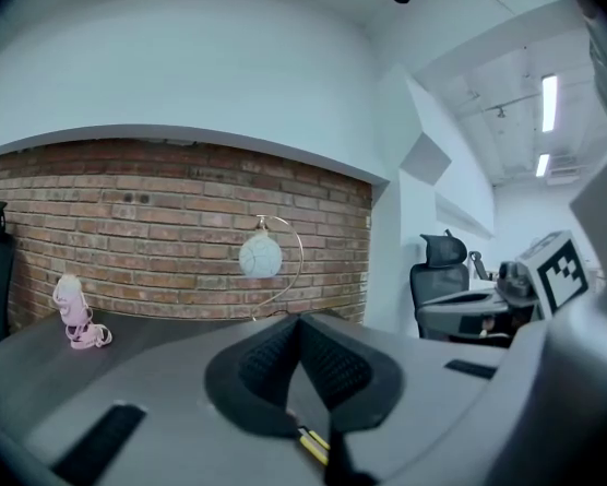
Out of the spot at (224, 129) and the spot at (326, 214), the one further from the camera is the spot at (326, 214).
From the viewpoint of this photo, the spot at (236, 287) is 60.0cm away.
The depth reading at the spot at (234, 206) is 58.8cm.
